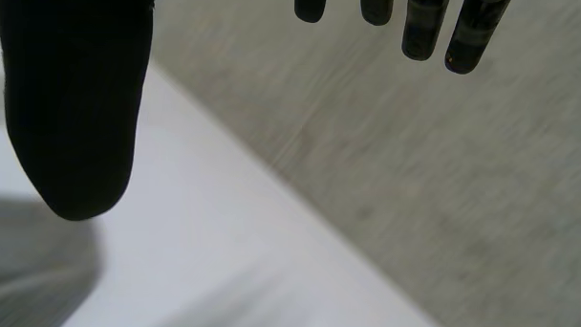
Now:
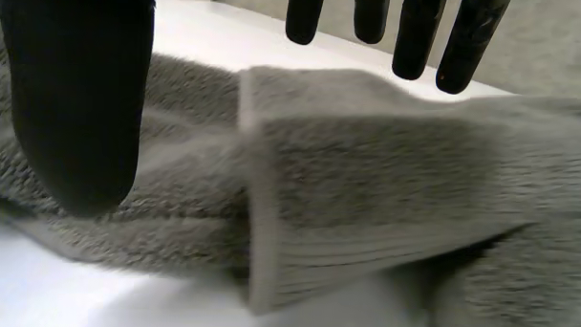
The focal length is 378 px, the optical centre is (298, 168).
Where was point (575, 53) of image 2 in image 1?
[364, 201]
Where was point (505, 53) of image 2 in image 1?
[321, 180]
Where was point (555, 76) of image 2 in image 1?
[347, 213]
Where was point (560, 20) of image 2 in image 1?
[361, 173]
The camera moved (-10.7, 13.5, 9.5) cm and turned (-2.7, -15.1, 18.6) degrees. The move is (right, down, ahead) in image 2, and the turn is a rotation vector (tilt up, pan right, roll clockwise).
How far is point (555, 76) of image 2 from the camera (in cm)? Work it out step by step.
In image 1: (347, 213)
Lens distortion: small
Without the rotation = (347, 213) rotated by (2.7, 15.1, -18.6) degrees = (462, 162)
Disparity in x = 462 − 555 = -93 px
Pixels from centre = 462 − 298 = 164 px
Depth = (focal length × move right − pixels from centre × move ahead) ÷ disparity = (378 × (-10.7) − 164 × 9.5) ÷ (-93) = (-4044.6 − 1558) ÷ (-93) = -5602.6 ÷ (-93) = 60.2 cm
